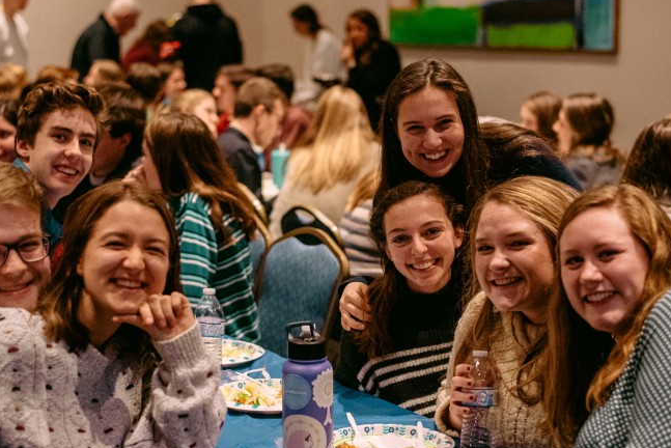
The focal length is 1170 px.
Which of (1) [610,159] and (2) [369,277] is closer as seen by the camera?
(2) [369,277]

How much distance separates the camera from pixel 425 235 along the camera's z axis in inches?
112

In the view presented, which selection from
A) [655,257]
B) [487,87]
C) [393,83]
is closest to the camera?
[655,257]

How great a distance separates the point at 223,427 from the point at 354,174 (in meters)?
3.18

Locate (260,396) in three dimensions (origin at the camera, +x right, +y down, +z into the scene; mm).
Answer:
(-178, 411, 2781)

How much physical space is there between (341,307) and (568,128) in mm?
3628

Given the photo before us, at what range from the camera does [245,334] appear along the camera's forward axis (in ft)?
12.9

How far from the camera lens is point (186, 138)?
388 cm

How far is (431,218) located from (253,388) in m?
0.60

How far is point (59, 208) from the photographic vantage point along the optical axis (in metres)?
3.67

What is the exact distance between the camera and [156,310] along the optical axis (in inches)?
83.8

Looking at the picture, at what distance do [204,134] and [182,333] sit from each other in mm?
1856

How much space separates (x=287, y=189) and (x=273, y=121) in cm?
116

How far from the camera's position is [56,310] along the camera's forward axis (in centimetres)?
216

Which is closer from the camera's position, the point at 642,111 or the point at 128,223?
the point at 128,223

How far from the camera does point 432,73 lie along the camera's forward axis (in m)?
3.19

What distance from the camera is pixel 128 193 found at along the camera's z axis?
2.26 meters

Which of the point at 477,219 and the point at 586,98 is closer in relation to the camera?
the point at 477,219

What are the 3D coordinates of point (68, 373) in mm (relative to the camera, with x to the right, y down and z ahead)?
(-484, 272, 2121)

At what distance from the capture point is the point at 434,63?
3.23 metres

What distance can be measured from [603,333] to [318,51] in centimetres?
849

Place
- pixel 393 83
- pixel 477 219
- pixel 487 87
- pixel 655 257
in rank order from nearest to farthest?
pixel 655 257 → pixel 477 219 → pixel 393 83 → pixel 487 87

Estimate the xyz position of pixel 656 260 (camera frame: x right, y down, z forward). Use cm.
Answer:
(58, 7, 211)
